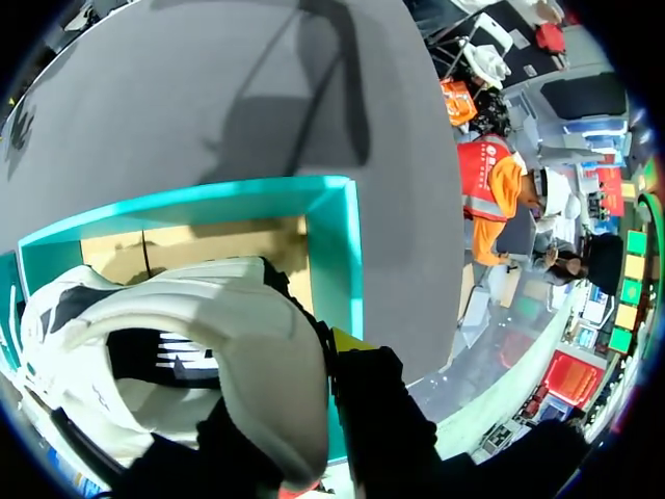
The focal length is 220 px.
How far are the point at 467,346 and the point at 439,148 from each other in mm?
1899

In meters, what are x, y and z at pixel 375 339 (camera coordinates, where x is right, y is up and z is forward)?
(0.079, -0.142, 0.319)

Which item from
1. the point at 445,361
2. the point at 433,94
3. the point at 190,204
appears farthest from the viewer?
the point at 445,361

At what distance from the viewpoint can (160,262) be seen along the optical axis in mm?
217

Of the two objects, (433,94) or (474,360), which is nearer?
(433,94)

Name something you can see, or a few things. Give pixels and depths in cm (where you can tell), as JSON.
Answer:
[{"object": "shoe", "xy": [207, 344]}, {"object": "box wall", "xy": [334, 238], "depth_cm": 16.5}]

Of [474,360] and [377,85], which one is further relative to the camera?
[474,360]

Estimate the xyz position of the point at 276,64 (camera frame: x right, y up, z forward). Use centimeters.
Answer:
(-6.9, 26.2, 22.7)

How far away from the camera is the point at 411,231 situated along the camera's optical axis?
1.027 feet

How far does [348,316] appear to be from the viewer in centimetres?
15.1

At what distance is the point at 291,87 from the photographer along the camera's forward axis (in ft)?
0.783

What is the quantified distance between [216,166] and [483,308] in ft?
6.569

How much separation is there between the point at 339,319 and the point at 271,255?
12.2 centimetres

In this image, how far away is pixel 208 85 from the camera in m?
0.207

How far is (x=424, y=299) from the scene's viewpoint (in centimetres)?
33.7

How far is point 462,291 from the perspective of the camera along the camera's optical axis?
1.393 metres

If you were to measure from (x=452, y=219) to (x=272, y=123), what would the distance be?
322 mm

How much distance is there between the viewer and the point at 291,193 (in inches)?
5.31
